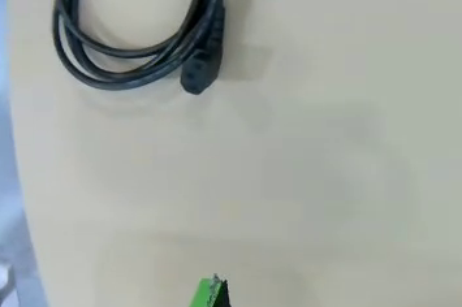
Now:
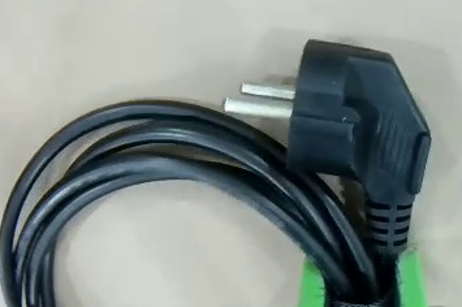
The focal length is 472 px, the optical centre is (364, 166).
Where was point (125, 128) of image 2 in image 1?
out of view
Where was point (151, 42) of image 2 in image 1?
out of view
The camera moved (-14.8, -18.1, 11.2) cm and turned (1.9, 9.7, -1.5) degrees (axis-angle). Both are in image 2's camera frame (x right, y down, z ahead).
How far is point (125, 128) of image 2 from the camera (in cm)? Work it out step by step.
In image 1: out of view, so can't triangulate
Estimated depth ≈ 13.7 cm
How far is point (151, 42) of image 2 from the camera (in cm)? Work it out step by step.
In image 1: out of view, so can't triangulate
Estimated depth ≈ 13.6 cm
